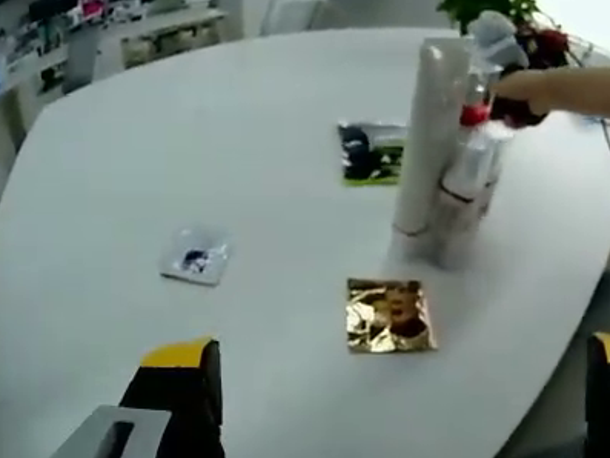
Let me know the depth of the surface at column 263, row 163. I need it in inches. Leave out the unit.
15.6

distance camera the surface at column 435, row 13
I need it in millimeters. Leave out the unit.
2043

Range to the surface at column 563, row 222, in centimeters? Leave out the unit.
29.3

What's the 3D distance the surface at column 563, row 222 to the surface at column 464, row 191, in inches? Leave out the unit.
8.2

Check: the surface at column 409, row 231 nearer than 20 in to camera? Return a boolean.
true

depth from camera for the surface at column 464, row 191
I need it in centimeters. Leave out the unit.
20.5

